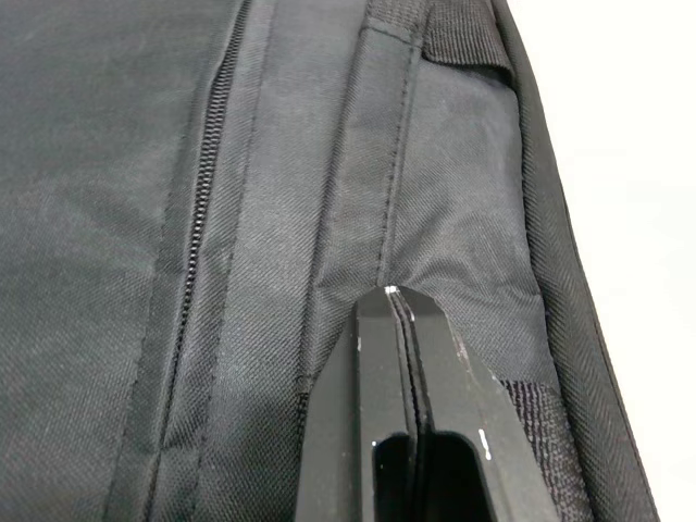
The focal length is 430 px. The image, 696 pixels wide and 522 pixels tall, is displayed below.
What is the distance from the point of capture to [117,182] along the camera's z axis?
0.11 m

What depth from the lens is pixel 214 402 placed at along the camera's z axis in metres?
0.09

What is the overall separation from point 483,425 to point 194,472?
0.180ft

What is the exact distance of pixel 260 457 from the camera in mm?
82

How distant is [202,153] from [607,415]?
0.11 metres

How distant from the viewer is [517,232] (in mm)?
114

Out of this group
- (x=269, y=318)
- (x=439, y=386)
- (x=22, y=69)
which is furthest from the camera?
(x=22, y=69)

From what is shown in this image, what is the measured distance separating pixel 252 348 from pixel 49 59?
4.73 inches

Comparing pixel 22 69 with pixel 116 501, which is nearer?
pixel 116 501

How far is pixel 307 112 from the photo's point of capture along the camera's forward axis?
0.12 meters

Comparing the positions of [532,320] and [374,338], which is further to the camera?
[532,320]

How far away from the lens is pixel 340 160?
4.55 inches

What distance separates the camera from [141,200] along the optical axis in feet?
0.35

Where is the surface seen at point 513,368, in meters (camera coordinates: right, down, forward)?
(0.038, 0.024, 0.096)

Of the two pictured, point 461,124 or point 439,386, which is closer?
point 439,386

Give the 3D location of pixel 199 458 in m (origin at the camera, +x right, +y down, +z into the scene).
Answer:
(-0.028, 0.038, 0.081)

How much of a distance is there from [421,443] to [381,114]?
93 mm

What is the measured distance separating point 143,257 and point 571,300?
10.2 cm

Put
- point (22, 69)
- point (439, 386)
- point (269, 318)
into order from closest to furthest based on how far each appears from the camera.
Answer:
point (439, 386), point (269, 318), point (22, 69)

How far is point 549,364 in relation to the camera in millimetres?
98

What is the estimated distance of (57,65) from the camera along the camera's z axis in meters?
0.13

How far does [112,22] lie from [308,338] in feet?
0.42

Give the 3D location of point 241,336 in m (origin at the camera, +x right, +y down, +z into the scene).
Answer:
(-0.023, 0.016, 0.092)
